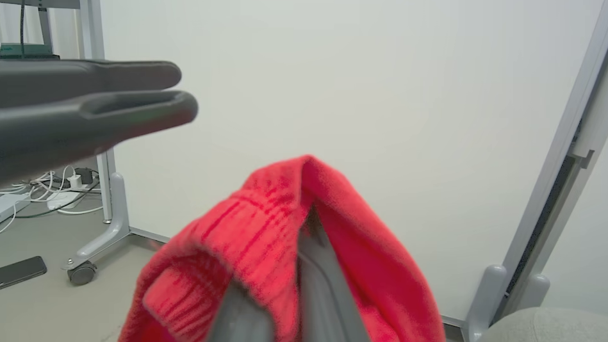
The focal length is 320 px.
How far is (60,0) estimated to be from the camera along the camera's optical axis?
0.988 meters

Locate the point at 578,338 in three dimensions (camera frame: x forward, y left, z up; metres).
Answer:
(0.341, -0.306, -0.187)

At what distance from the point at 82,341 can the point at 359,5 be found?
0.873 meters

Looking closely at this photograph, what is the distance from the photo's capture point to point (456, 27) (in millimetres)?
542

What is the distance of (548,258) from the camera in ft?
2.032

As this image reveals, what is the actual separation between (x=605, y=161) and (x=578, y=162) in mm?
38

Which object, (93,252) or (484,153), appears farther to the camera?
(93,252)

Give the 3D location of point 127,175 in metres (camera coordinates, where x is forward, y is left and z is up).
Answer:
(0.846, 0.489, -0.014)

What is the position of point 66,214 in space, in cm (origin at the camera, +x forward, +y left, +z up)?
(106.9, 85.2, -15.7)

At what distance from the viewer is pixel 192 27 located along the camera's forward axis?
0.665 m

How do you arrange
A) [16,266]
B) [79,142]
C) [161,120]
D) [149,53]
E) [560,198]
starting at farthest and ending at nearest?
[16,266] → [149,53] → [560,198] → [161,120] → [79,142]

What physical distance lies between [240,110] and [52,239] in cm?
77.2

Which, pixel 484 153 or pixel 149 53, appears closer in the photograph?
pixel 484 153

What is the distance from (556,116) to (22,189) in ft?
5.498

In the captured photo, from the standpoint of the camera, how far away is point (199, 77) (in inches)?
27.42

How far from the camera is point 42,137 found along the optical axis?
7.2 centimetres

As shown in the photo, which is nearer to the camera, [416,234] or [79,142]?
[79,142]

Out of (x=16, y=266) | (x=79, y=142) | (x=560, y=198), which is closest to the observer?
(x=79, y=142)

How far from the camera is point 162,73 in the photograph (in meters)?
0.127

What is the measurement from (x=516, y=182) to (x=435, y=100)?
0.217m

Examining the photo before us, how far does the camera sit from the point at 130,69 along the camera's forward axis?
120 mm

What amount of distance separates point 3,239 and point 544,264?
143.6 cm

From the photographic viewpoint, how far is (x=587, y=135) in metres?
0.543
